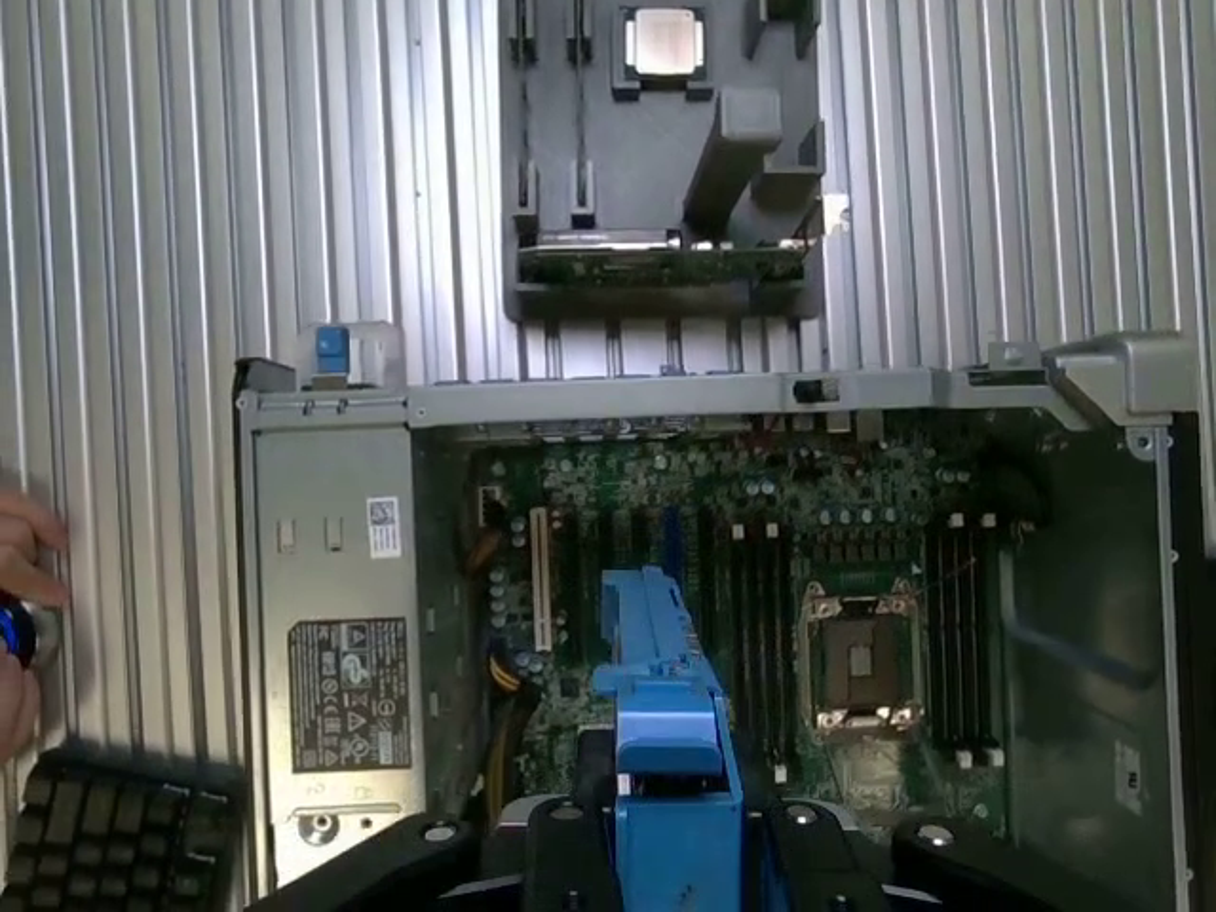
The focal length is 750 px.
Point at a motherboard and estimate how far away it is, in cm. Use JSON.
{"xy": [829, 550], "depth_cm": 46.5}
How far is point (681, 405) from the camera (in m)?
0.32
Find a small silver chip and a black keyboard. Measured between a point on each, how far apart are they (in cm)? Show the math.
Small silver chip: at (665, 38), depth ~ 46.3 cm
Black keyboard: at (111, 836), depth ~ 44.5 cm
Difference across the image ~ 59.4 cm
Depth difference = 46.3 - 44.5 = 1.8 cm
Straight-line distance = sqrt(difference across the image**2 + depth difference**2) = sqrt(59.4**2 + 1.8**2) = 59.4 cm
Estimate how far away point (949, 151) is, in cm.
49.0
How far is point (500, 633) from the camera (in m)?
0.46
